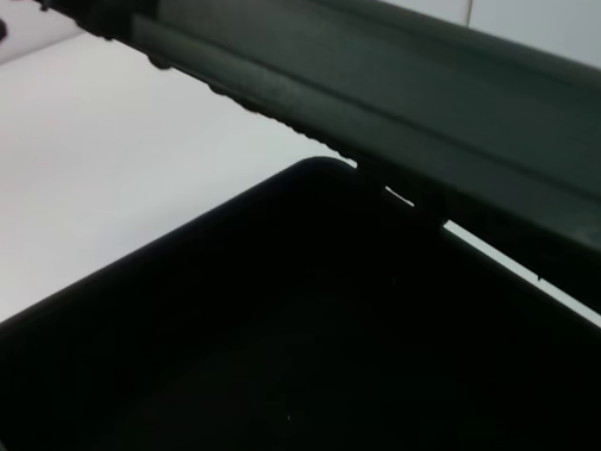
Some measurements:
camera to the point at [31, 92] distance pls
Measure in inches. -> 21 in
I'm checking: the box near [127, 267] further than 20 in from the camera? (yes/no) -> No
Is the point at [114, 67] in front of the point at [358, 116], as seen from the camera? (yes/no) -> No
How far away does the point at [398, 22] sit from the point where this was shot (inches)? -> 5 in
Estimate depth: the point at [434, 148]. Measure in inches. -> 5 in
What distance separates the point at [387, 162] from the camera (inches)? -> 5 in
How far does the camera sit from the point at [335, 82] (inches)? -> 6 in
